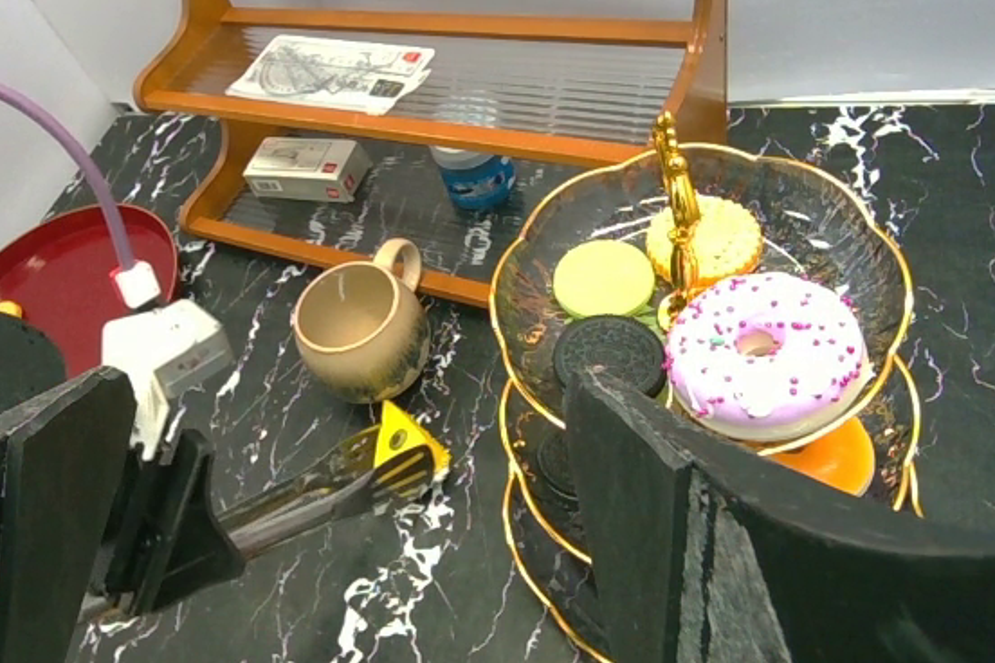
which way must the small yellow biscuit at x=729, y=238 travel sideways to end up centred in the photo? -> left
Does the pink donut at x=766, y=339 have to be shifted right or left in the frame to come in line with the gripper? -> left
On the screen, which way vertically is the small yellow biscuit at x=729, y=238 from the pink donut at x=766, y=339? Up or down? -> up
